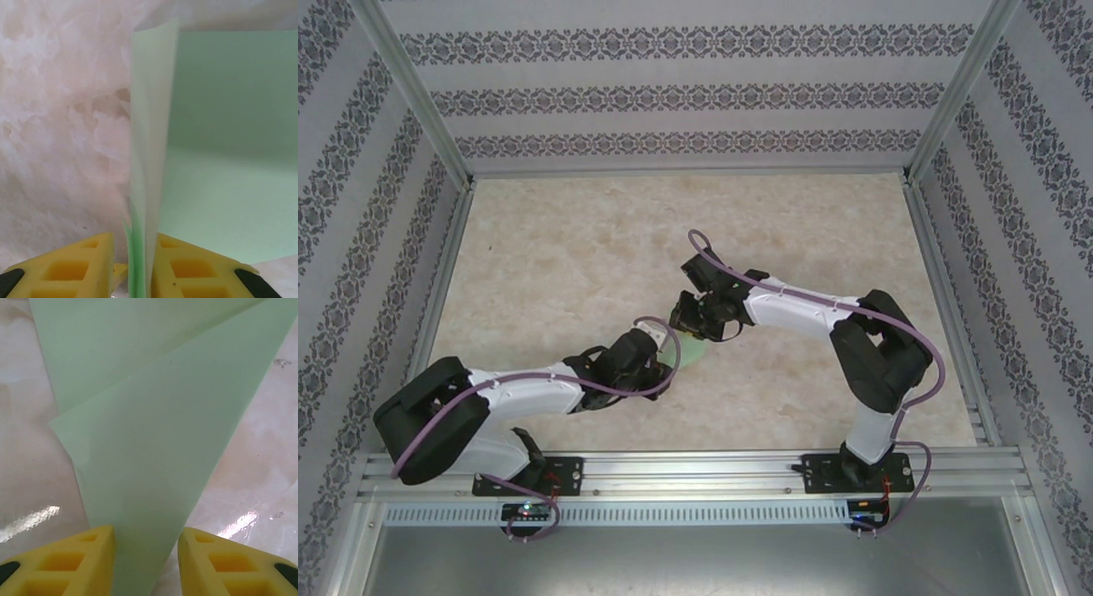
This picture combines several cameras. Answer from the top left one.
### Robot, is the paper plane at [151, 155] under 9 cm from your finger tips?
yes

